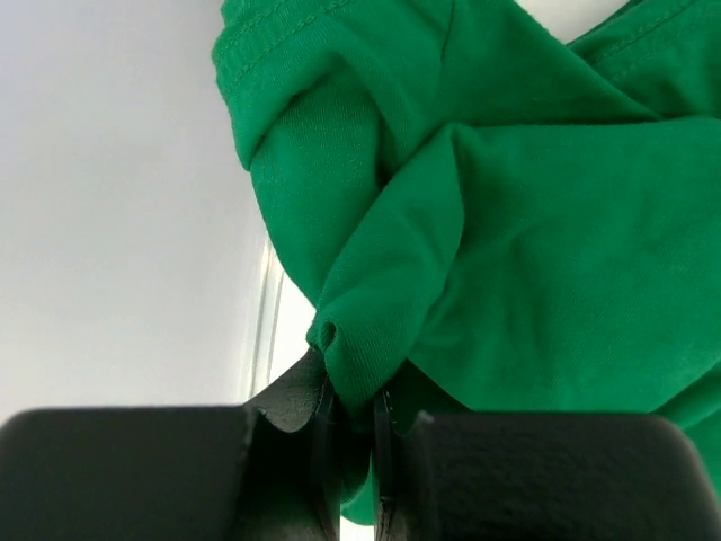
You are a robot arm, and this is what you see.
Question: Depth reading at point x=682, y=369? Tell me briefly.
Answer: Somewhere near 16.4 cm.

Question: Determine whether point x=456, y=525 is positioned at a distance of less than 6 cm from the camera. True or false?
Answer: True

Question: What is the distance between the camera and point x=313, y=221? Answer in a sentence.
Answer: Its depth is about 13.5 cm.

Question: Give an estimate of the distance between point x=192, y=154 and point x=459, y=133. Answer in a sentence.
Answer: I get 18.6 cm.

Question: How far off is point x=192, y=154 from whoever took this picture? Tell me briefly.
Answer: 27.1 cm or so.

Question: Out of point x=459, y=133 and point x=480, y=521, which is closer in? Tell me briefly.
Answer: point x=480, y=521

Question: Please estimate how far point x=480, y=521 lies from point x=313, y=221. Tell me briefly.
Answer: roughly 11.4 cm

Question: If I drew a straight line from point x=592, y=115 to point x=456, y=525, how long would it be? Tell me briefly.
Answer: Around 17.0 cm, point to point.

